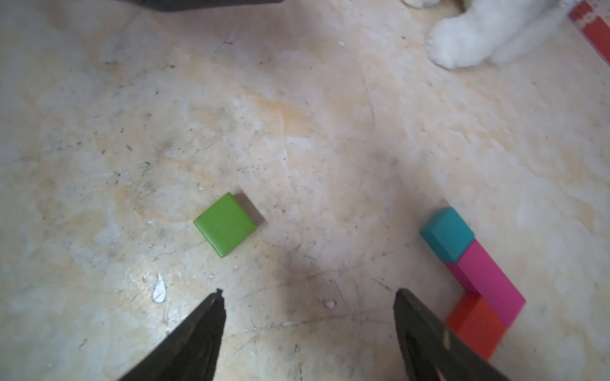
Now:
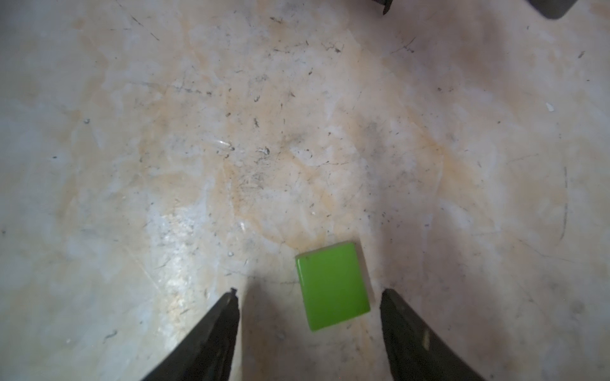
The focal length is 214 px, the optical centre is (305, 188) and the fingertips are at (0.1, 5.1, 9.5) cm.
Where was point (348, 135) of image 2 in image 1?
[205, 125]
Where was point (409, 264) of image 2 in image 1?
[281, 189]
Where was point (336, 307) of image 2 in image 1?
[232, 236]
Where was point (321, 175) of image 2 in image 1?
[196, 161]
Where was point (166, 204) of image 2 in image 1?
[83, 238]
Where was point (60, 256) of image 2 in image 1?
[10, 316]
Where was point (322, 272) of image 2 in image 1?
[215, 220]
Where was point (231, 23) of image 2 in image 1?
[72, 81]
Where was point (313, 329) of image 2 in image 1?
[223, 256]
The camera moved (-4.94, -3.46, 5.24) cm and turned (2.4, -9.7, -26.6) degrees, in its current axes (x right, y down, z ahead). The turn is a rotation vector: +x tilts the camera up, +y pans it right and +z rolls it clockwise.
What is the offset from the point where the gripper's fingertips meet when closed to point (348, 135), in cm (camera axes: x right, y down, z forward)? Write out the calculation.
In image 1: (205, 125)
Lens distortion: small
Corrected for the turn = (205, 125) rotated by (-2.4, 9.7, 26.6) degrees = (280, 110)
Shift in x = 280 - 348 = -68 px
Pixels from centre = 280 - 305 = -25 px
Depth = (focal length * move right - pixels from centre * move ahead) / shift = (214 * (-4.94) - (-25) * 5.24) / (-68) = (-1057.16 - (-131)) / (-68) = -926.16 / (-68) = 13.6 cm
Right of the camera ~ 2.7 cm
Down from the camera ~ -3.1 cm
Offset = (right, down, depth) - fingertips = (2.7, -3.1, 13.6) - (0.1, 5.1, 9.5) = (2.6, -8.2, 4.1) cm
Between the fingers? no
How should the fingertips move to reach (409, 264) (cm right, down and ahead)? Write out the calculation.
In image 1: (281, 189)
Lens distortion: small
Corrected for the turn = (281, 189) rotated by (-2.4, 9.7, 26.6) degrees = (316, 195)
Shift in x = 316 - 409 = -93 px
Pixels from centre = 316 - 305 = 11 px
Depth = (focal length * move right - pixels from centre * move ahead) / shift = (214 * (-4.94) - 11 * 5.24) / (-93) = (-1057.16 - 57.64) / (-93) = -1114.8 / (-93) = 12.0 cm
Right of the camera ~ 5.8 cm
Down from the camera ~ 4.0 cm
Offset = (right, down, depth) - fingertips = (5.8, 4.0, 12.0) - (0.1, 5.1, 9.5) = (5.7, -1.1, 2.5) cm
Between the fingers? no
